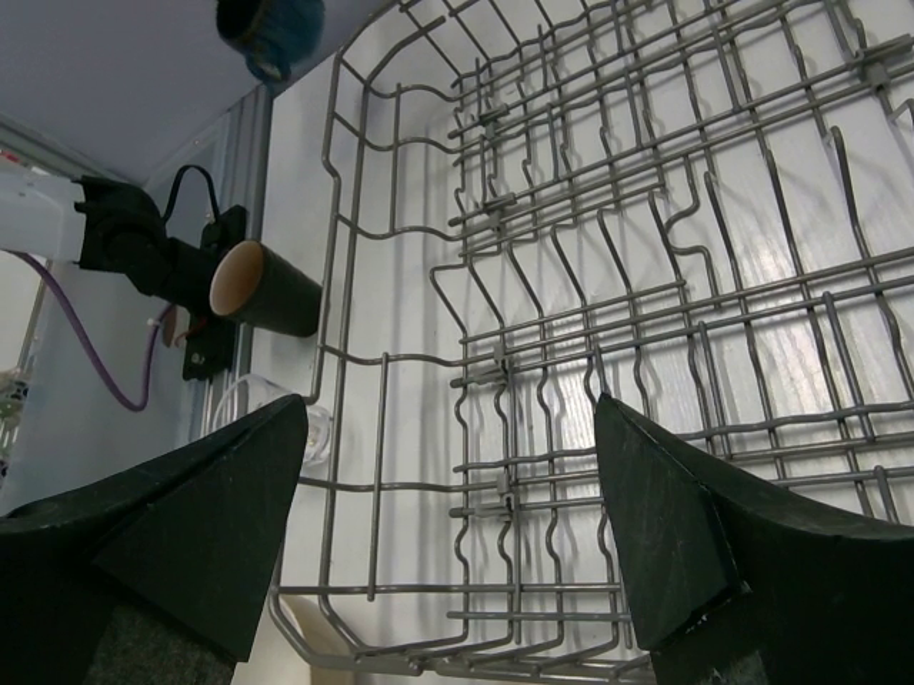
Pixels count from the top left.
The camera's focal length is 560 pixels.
the dark mug @ (259, 288) forward distance from tips along the gripper's axis (mm)	223
the dish rack @ (643, 200) along-axis distance ahead of gripper (mm)	213
the dark mug @ (259, 288) L-R distance from jaws (mm)	left 157
the blue mug @ (274, 32) ahead of fingertips along the gripper's axis (mm)	411
gripper lateral delta to the dish rack @ (643, 200) (mm)	right 114
side offset from the gripper to the blue mug @ (274, 32) (mm)	left 159
